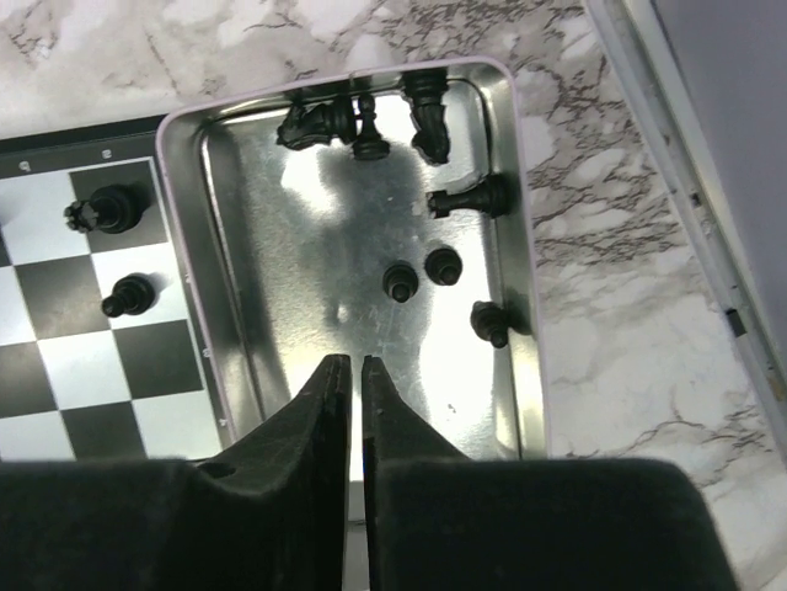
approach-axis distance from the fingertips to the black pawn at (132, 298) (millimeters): 51
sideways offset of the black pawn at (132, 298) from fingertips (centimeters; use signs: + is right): -9
